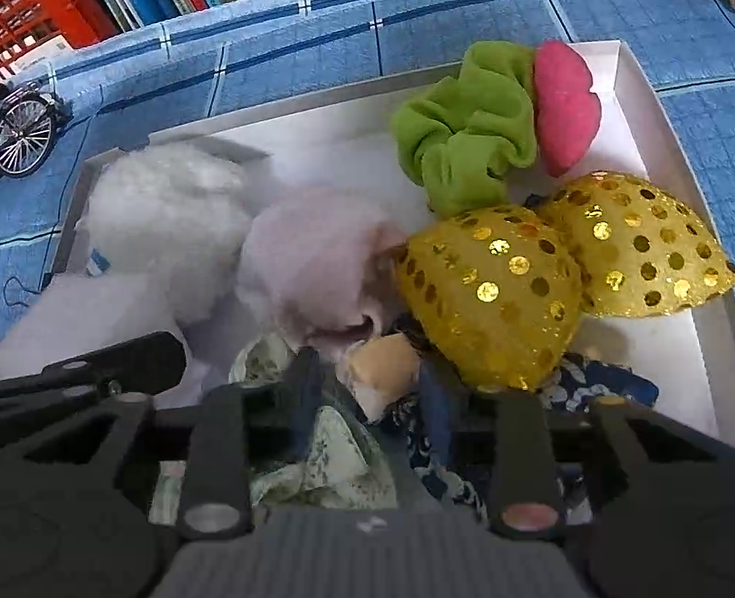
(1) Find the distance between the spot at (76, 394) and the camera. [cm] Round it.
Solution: approx. 11 cm
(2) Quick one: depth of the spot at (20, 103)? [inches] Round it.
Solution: approx. 14 in
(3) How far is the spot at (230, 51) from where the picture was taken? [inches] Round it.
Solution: approx. 13 in
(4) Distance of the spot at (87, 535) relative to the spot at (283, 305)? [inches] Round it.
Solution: approx. 5 in
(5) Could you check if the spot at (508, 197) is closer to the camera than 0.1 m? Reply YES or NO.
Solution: NO
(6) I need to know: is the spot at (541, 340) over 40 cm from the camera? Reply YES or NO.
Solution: NO
